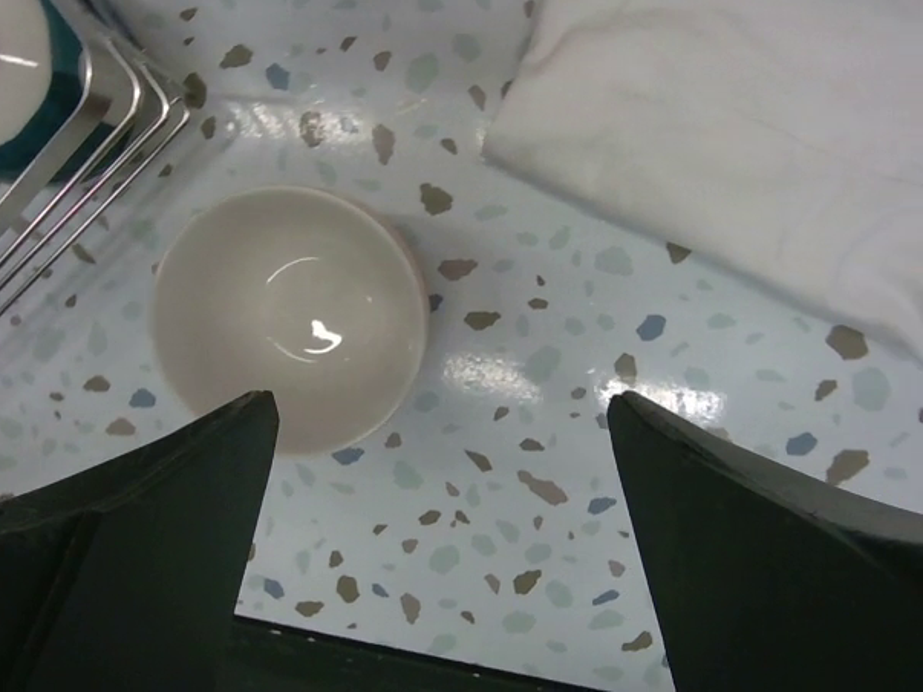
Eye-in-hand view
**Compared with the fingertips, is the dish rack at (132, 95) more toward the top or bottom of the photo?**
Top

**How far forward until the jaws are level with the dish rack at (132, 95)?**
Around 15.7 cm

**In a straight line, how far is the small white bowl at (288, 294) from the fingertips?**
Around 17.9 cm

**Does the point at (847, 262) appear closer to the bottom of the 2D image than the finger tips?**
No

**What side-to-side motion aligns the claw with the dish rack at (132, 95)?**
Left: 13.2 cm

